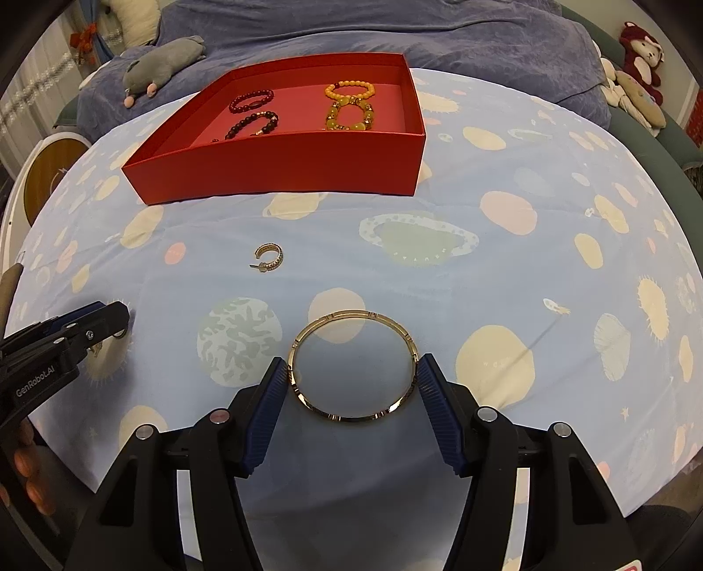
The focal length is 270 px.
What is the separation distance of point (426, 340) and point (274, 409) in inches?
3.07

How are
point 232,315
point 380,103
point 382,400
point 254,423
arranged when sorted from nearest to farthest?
point 254,423 → point 382,400 → point 232,315 → point 380,103

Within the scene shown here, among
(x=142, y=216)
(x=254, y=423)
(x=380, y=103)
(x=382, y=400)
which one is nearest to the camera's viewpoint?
(x=254, y=423)

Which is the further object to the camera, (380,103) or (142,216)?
(380,103)

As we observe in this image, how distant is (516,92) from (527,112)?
102 mm

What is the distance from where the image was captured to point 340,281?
0.480ft

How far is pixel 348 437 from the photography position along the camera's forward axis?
11.0 cm

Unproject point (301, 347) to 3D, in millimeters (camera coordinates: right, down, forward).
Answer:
(-25, 26, 131)

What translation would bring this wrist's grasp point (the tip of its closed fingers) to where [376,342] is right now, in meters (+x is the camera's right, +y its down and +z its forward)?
(0.010, -0.014, 0.001)

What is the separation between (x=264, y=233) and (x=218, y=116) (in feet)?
0.808

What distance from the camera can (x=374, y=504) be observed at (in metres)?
0.095

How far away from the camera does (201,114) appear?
0.232 m

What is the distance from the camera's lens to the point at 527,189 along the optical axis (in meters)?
0.180

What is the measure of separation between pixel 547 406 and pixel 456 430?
8.2 centimetres

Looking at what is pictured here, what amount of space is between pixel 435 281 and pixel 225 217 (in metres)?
0.147

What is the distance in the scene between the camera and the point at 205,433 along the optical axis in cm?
6.4

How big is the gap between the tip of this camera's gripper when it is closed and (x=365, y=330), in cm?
2.0

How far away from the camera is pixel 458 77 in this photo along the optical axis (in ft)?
1.031

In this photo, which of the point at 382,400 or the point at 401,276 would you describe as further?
the point at 401,276

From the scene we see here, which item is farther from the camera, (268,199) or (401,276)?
(268,199)

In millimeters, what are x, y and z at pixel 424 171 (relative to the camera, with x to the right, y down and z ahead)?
(54, -94, 187)

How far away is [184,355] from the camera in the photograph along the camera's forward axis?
0.426 feet

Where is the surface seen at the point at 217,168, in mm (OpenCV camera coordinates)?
(-95, -89, 159)

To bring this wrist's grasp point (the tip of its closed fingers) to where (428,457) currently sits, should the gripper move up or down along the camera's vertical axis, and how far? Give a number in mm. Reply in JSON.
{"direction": "down", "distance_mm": 36}

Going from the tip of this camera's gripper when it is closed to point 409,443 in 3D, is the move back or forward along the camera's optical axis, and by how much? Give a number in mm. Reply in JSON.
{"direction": "back", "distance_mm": 22}

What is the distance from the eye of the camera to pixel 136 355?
13.0 cm

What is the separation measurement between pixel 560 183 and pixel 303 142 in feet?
0.760
